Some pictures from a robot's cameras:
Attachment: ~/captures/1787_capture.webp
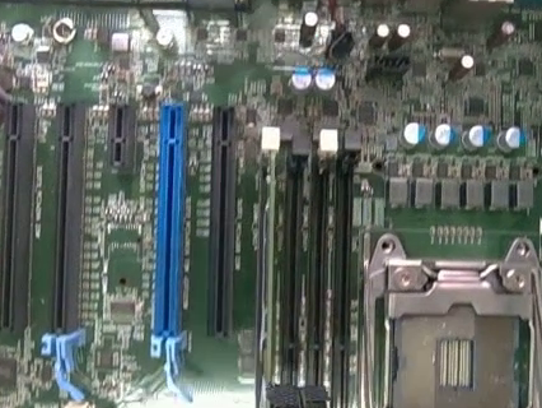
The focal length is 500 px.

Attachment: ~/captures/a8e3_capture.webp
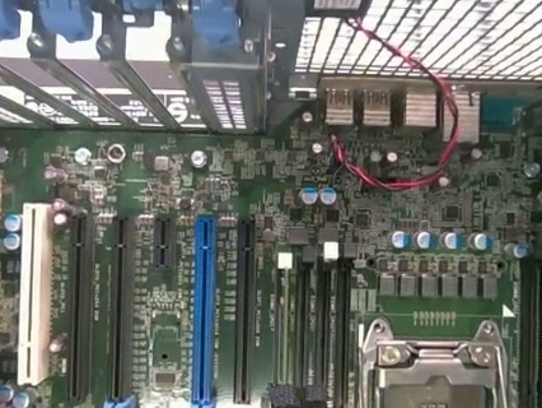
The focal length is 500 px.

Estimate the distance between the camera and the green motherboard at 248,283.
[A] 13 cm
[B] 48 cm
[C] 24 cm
C

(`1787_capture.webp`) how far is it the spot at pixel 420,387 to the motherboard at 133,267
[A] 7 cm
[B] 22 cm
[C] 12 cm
C

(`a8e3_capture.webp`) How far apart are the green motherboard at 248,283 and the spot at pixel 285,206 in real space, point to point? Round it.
4 cm

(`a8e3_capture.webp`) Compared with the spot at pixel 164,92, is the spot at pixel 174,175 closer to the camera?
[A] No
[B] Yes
A

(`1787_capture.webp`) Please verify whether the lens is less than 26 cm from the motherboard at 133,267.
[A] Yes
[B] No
A

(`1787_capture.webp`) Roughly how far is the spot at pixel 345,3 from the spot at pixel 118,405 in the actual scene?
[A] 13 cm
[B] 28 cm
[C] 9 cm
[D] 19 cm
D

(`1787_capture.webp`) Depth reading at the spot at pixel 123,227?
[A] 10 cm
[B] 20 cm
B

